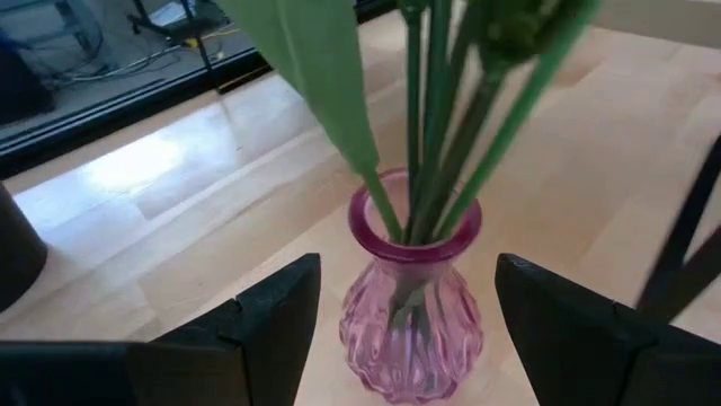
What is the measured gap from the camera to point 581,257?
221 mm

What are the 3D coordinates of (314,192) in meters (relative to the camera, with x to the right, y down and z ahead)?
(-0.037, -0.011, 0.277)

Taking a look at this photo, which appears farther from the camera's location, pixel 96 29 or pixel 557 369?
pixel 96 29

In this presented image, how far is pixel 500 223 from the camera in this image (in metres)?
0.244

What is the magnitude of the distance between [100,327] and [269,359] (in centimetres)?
20.0

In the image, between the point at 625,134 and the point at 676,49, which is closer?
the point at 625,134

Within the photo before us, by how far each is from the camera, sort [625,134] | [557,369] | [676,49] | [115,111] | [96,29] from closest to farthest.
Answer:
1. [557,369]
2. [625,134]
3. [115,111]
4. [676,49]
5. [96,29]

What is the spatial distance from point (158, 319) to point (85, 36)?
354.5cm

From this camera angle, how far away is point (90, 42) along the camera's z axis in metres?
2.814

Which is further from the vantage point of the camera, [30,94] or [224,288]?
[30,94]

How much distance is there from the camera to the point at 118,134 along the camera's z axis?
352mm

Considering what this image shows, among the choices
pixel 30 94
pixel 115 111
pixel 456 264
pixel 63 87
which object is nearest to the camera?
pixel 456 264

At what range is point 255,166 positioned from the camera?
0.998 feet

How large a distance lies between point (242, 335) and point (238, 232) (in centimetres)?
20.5

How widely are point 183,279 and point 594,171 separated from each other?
300 mm

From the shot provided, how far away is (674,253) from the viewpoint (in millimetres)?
219

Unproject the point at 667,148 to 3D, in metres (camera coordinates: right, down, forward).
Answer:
(0.241, -0.046, 0.286)

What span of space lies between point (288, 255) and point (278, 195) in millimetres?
59

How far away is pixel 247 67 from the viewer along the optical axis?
1.380 ft

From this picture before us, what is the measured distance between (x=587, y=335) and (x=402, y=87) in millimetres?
348

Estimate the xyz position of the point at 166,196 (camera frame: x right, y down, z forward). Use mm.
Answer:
(-156, -8, 286)

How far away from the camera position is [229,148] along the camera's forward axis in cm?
32.5

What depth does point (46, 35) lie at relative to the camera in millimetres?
2589
